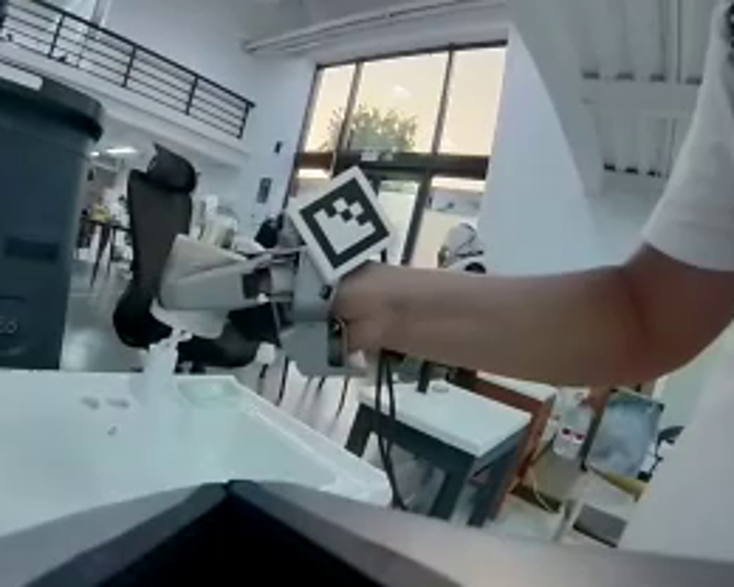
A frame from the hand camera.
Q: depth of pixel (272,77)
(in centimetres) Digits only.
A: 653.9
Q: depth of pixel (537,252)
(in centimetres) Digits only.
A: 473.8
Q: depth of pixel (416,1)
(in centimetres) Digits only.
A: 489.7
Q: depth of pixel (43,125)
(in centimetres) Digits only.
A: 60.2
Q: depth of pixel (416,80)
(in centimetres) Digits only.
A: 580.5
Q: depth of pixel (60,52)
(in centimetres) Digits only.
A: 392.6
